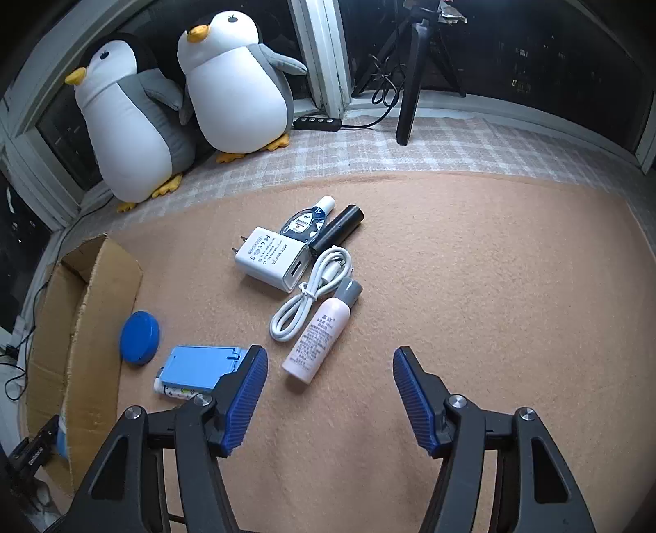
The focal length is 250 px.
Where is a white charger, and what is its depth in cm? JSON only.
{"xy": [276, 260], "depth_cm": 17.3}
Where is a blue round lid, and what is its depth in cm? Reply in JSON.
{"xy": [140, 335], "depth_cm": 17.5}
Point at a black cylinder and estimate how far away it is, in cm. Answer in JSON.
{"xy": [333, 234], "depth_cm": 18.8}
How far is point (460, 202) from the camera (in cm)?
20.0
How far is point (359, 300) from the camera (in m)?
0.173
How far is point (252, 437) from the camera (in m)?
0.139
